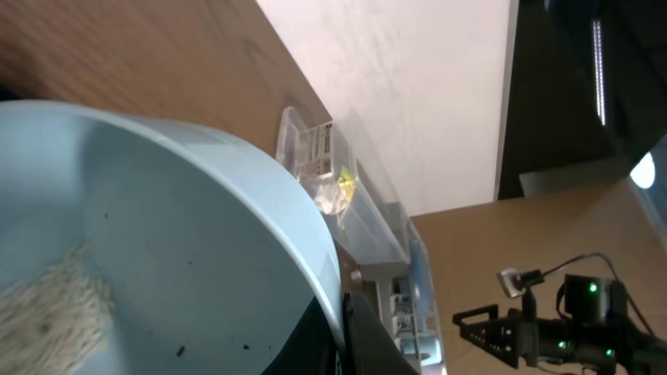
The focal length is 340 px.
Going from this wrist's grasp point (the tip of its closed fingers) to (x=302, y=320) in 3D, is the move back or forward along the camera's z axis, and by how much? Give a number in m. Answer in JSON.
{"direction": "back", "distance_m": 0.022}

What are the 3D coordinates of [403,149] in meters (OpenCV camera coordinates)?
(0.173, -0.099, 0.871)

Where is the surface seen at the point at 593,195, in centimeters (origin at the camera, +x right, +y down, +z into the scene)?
(82.5, 2.3, 107.5)

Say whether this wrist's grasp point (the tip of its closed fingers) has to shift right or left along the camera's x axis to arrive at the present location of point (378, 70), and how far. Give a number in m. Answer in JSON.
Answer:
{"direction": "right", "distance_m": 0.079}

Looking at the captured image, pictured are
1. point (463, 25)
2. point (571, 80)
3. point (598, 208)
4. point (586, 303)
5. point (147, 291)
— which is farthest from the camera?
point (598, 208)

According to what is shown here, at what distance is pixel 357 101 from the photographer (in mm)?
696

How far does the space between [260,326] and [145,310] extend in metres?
0.05

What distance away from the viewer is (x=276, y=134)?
1.541ft

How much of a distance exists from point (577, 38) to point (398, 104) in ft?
1.09

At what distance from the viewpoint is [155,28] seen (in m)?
0.29

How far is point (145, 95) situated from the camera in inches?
10.40

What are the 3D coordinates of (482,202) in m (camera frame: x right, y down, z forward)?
(0.520, 0.052, 1.207)

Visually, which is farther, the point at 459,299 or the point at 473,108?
the point at 459,299

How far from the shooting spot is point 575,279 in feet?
1.58

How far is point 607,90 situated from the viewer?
2.381 ft

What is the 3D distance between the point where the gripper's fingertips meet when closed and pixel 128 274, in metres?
0.09

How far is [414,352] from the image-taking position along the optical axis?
62.8 cm

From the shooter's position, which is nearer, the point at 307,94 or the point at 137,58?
the point at 137,58

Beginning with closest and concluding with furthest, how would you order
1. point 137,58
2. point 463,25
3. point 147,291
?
point 147,291 → point 137,58 → point 463,25

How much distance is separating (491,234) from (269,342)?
1179 millimetres

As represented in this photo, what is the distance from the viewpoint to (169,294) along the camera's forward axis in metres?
0.14

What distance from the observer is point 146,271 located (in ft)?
0.45

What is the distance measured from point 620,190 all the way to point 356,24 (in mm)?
1038

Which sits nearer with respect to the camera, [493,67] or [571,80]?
[493,67]

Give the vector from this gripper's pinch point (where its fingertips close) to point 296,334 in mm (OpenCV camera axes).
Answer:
(-7, -5, -29)

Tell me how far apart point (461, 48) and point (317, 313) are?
0.62 m

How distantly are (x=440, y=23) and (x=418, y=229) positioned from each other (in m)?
0.86
